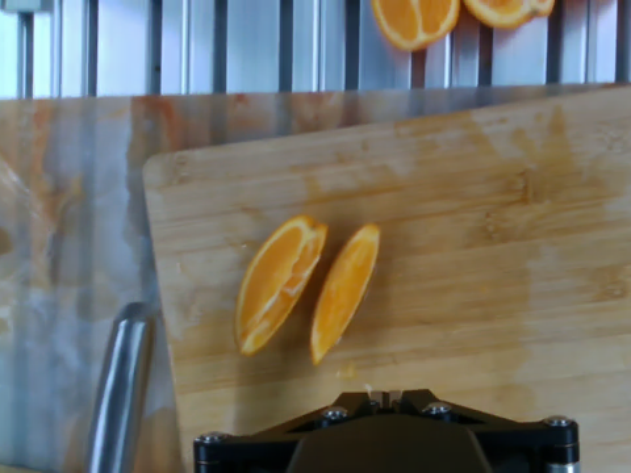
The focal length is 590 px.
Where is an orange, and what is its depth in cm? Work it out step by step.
Position in the image: (283, 264)
Endpoints: (239, 347), (308, 217)
Apparent size = sqrt((308 - 239)^2 + (347 - 217)^2) = 147 px
True size ≈ 7.8 cm
Depth = focal length * true size / apparent size = 590 * 7.8 / 147 = 31.3 cm
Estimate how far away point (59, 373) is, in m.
0.37
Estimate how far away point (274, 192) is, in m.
0.34
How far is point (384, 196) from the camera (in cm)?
34.2
